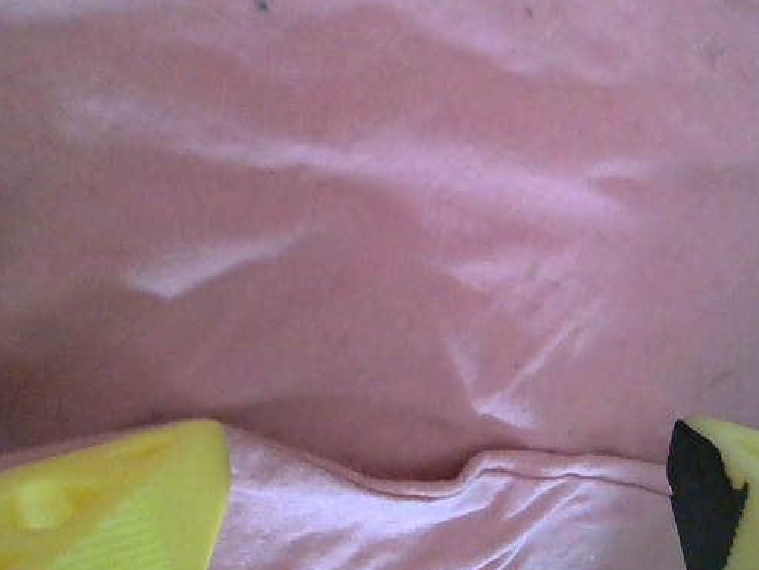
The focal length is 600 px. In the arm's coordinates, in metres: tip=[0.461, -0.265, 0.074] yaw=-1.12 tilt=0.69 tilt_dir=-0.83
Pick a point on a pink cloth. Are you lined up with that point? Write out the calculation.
Pink cloth: pixel (401, 169)
Going straight down, the gripper lands at: (301, 335)
Offset right in the image ~ 0.028 m
Offset up in the image ~ 0.034 m
Image right, in the arm's axes = (cos(yaw), sin(yaw)) = (cos(-1.12), sin(-1.12)) = (0.436, -0.900)
Image up, in the arm's axes = (-sin(yaw), cos(yaw)) = (0.900, 0.436)
Move = offset right * image right + offset up * image up = 0.028 * (0.436, -0.900) + 0.034 * (0.900, 0.436) = (0.043, -0.010) m
Goal = tip + move = (0.461, -0.265) + (0.043, -0.010) = (0.504, -0.275) m
Length of the move = sqrt(0.043**2 + (-0.010)**2) = 0.044 m
Lined up (within 0.02 m)? 0.044 >= 0.02, so no
